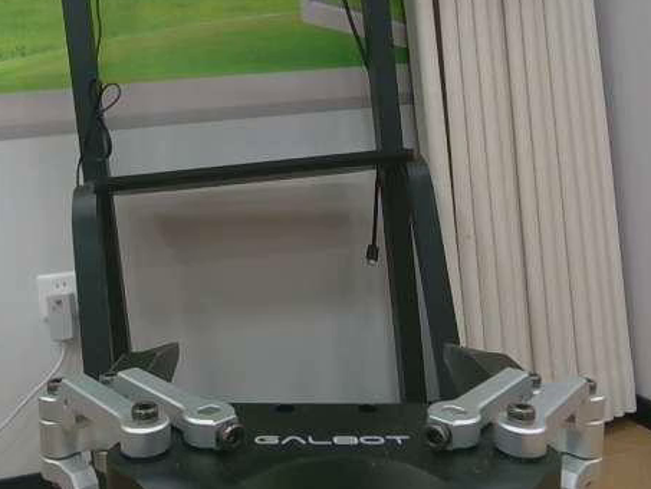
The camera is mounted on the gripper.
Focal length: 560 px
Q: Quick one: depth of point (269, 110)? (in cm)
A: 109.8 cm
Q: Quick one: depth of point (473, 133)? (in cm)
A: 104.9 cm
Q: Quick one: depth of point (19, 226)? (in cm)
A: 99.8 cm
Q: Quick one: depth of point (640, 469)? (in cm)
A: 102.3 cm
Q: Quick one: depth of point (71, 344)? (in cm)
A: 103.0 cm
